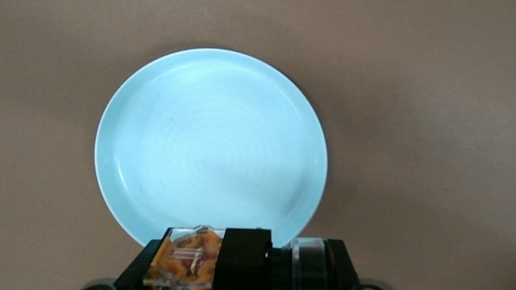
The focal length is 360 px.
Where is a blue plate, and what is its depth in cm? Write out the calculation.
Pixel: (210, 139)
Edges: (96, 146), (325, 148)
Size in pixels = √((325 - 96)² + (148 - 146)²) = 229 px
True size ≈ 18.3 cm
Depth = focal length × true size / size in pixels = 360 × 18.3 / 229 = 28.8 cm
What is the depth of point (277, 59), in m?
0.288
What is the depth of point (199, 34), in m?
0.283
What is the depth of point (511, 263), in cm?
33.7
